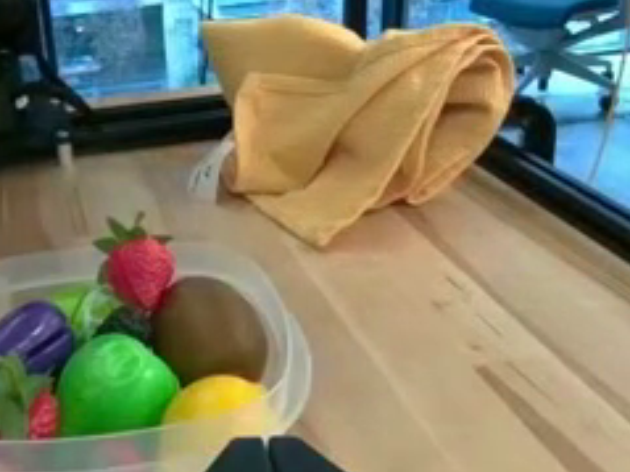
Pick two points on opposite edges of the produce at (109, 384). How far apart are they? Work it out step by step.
Real size: about 4.9 cm
Edges: (56, 388), (177, 380)
Size in pixels = sqrt((177 - 56)^2 + (388 - 380)^2) = 121 px
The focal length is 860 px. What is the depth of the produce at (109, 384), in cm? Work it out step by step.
Distance = focal length * real size / size in pixels = 860 * 4.9 / 121 = 34.8 cm
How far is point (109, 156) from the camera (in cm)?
72.3
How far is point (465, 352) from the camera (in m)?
0.430
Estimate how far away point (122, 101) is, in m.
0.809
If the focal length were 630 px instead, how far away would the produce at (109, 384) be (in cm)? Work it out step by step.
Distance = focal length * real size / size in pixels = 630 * 4.9 / 121 = 25.5 cm
